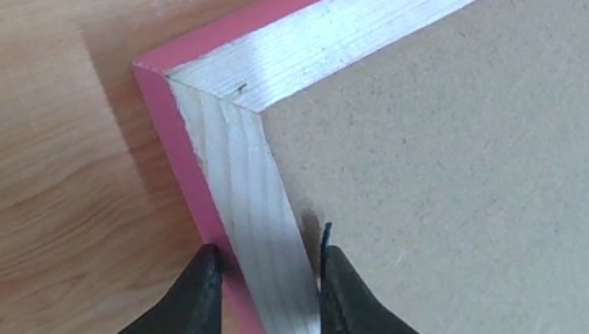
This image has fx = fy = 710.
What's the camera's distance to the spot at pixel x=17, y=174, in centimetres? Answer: Around 12.7 cm.
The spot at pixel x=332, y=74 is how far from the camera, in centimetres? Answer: Around 14.4 cm.
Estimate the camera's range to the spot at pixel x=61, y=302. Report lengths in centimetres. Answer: Around 13.7 cm.
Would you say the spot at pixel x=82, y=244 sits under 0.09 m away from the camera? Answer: No.
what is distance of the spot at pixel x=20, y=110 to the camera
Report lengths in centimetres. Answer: Around 12.4 cm.
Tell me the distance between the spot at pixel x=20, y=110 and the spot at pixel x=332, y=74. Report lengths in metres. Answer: Around 0.060 m.
